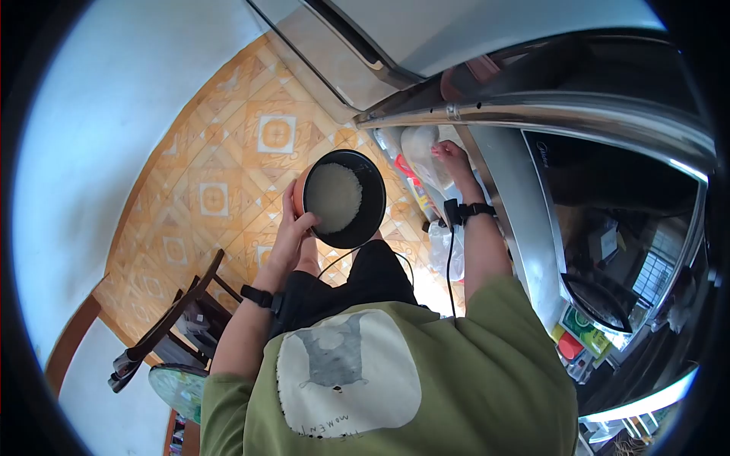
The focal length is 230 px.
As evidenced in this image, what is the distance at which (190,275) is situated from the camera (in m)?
1.179

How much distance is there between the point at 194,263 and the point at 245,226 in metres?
0.494

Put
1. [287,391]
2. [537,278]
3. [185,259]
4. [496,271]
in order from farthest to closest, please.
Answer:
[185,259] > [537,278] > [496,271] > [287,391]

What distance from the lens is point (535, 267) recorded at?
39.5 centimetres

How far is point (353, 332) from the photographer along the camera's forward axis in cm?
27.5

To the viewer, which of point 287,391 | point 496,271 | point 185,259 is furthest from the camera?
point 185,259

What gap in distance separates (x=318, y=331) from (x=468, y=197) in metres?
0.399

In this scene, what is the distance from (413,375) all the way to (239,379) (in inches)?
9.86

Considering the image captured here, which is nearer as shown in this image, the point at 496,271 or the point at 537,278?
the point at 496,271

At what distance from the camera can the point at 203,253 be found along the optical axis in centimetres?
115.5

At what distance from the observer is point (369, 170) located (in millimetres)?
496

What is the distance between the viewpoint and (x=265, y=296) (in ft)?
1.140

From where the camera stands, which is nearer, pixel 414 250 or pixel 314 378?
pixel 314 378

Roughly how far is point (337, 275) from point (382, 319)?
1.111 metres

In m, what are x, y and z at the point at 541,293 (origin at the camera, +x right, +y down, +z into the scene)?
(0.429, 0.165, 0.451)

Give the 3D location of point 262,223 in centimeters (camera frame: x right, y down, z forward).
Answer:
(-57.6, -2.7, 116.3)

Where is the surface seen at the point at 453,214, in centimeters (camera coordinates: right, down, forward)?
(16.7, -2.7, 44.7)

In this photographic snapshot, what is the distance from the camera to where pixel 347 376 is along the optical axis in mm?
207

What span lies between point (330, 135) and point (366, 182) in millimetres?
681

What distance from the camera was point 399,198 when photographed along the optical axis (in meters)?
1.309

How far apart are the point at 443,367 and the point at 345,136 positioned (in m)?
1.101

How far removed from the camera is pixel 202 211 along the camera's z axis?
3.487ft
